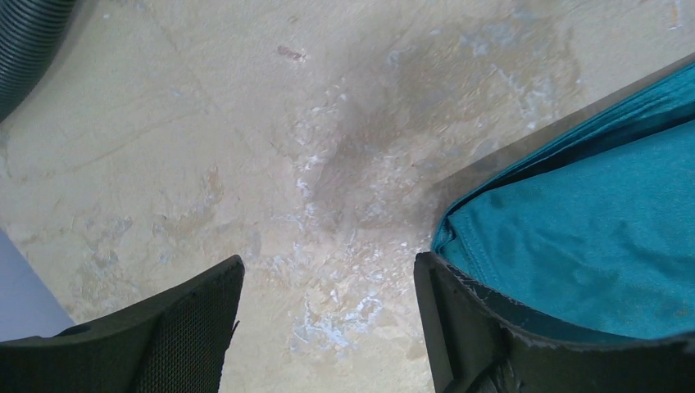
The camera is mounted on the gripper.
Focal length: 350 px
<question>Current distance from fingertips to the black corrugated hose @ (34, 20)?
A. 7.6 inches
B. 15.4 inches
C. 3.8 inches</question>
<answer>A</answer>
